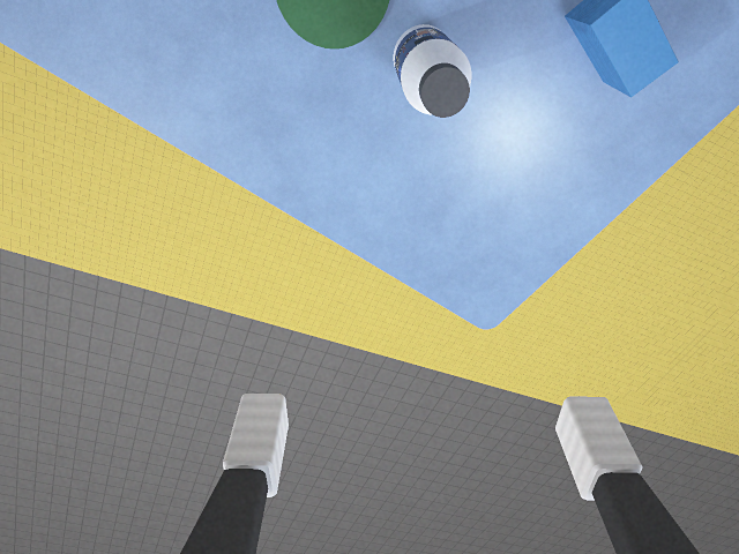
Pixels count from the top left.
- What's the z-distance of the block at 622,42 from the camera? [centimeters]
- The block at 622,42 sits about 35.6 centimeters away.
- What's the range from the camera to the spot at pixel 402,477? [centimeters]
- Roughly 186.6 centimeters.
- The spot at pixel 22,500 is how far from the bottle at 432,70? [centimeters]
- It comes to 226.2 centimeters.
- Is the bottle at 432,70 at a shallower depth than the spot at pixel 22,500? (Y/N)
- Y
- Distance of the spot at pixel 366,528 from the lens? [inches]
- Somewhere near 80.7 inches.
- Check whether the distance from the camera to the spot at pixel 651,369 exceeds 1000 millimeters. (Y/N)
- N
